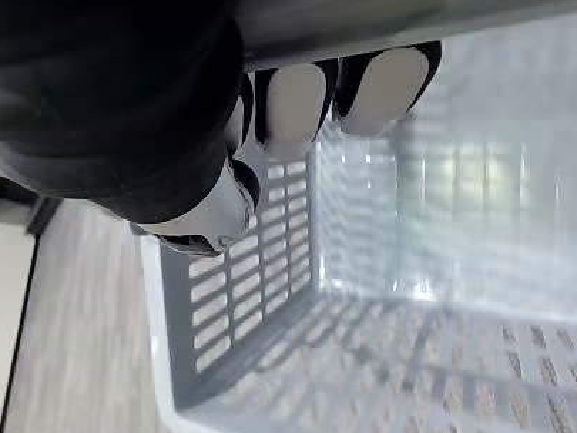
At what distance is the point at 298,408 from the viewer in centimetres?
24.9

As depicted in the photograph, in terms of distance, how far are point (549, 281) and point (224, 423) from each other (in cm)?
22.1

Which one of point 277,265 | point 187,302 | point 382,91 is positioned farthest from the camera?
point 277,265

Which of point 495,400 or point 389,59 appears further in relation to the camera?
point 495,400

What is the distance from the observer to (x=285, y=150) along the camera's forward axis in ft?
0.359

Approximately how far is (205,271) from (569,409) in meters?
0.193

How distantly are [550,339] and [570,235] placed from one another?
64mm

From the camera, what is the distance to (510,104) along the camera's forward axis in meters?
0.295

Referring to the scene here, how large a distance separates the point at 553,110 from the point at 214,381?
0.261 m

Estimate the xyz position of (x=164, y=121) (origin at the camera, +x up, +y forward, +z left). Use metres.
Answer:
(0.014, 0.060, 0.018)

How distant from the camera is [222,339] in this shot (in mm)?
285

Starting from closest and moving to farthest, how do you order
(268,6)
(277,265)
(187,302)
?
(268,6)
(187,302)
(277,265)

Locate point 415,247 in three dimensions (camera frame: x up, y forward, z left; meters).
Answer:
(-0.021, 0.332, -0.089)

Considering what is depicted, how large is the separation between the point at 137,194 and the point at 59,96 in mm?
25

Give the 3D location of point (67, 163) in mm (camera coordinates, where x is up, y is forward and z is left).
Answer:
(8, 61, 33)

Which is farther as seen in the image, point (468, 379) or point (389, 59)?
point (468, 379)

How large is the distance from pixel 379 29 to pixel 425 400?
22.7cm

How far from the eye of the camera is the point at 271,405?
25.1cm

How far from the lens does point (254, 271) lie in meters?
0.286

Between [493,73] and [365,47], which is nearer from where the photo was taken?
[365,47]

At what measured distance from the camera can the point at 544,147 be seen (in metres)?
0.294

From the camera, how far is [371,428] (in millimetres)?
234

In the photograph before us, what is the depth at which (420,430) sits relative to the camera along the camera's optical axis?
0.231 m
